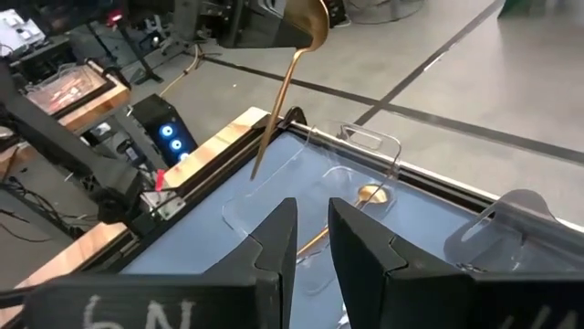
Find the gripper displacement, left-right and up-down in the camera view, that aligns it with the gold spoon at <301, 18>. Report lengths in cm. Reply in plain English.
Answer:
0.0 centimeters to the left and 8.4 centimeters up.
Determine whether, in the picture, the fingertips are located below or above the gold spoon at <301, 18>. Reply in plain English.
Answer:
The fingertips appear below the gold spoon at <301, 18> in the picture.
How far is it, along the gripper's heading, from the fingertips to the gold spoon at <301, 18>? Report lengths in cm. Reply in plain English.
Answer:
Estimated 21.4 centimeters.
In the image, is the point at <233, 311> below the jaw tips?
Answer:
Yes.
